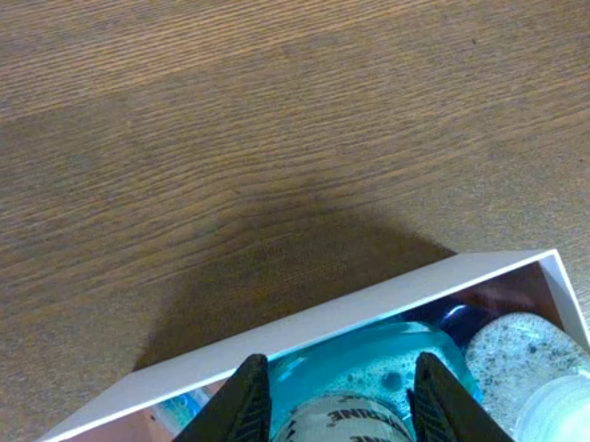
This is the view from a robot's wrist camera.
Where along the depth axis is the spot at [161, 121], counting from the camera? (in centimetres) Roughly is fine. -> 25 centimetres.
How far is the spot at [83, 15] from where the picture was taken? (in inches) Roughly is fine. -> 10 inches.
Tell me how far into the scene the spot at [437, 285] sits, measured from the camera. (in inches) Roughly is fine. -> 6 inches.
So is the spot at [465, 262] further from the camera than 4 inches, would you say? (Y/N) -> Y.
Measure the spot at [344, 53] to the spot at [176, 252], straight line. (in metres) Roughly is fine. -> 0.15 metres.
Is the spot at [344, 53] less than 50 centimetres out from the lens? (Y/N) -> Y.
